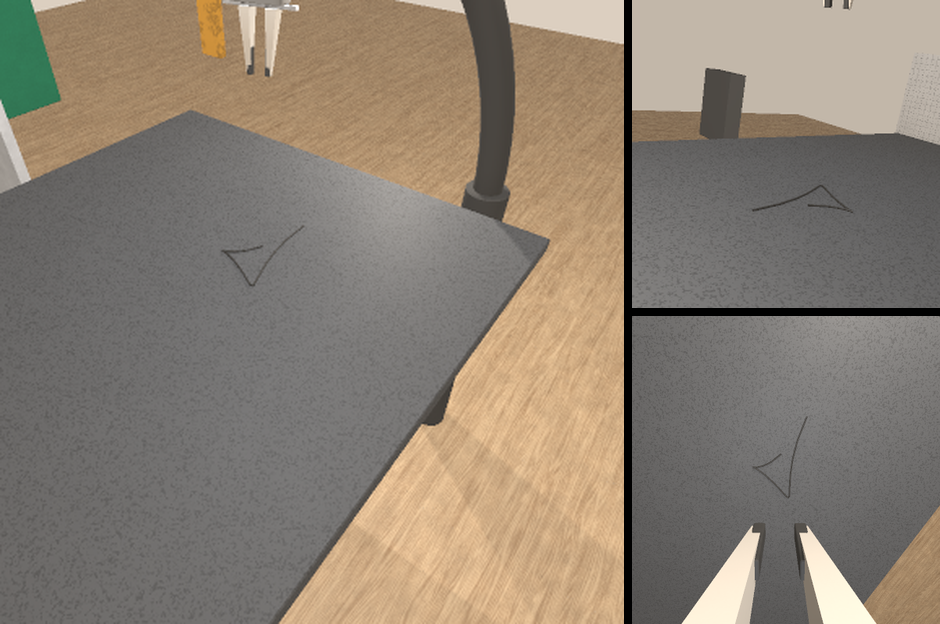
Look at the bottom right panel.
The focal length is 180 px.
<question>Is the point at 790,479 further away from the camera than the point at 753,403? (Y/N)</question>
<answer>Y.</answer>
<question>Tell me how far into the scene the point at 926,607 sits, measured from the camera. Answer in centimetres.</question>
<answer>166.2 centimeters.</answer>
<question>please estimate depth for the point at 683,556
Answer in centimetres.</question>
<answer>50.4 centimeters.</answer>
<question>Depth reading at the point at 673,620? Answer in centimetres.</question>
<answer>59.0 centimeters.</answer>
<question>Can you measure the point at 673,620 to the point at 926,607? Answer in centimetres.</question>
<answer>203.6 centimeters.</answer>
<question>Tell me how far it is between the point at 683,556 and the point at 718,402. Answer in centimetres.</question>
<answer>43.0 centimeters.</answer>
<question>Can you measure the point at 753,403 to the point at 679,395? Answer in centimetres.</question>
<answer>15.5 centimeters.</answer>
